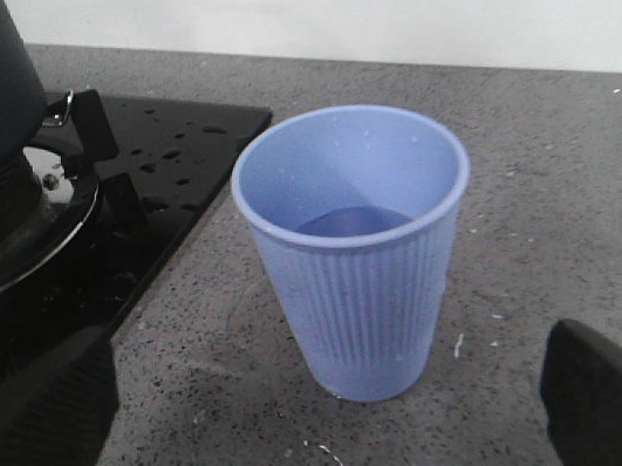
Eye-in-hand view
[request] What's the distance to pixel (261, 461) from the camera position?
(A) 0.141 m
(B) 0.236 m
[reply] B
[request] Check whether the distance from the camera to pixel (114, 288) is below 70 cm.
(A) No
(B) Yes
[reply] B
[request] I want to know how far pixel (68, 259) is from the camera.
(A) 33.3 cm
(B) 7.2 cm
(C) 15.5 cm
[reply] A
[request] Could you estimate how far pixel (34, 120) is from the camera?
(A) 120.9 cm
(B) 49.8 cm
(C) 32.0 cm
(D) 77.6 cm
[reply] C
